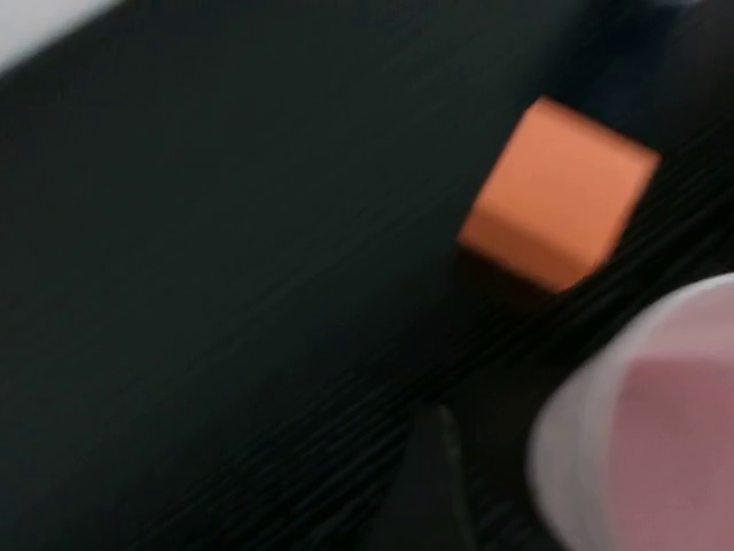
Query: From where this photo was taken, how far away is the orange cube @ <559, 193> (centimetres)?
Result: 21.8
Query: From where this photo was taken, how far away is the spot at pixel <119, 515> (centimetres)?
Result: 22.0
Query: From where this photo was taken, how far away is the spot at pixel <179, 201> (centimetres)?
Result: 25.6
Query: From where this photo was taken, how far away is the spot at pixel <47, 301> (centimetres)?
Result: 24.3
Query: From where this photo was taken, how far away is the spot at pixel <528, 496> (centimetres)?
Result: 22.3
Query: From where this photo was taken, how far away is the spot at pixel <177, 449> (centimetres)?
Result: 22.7
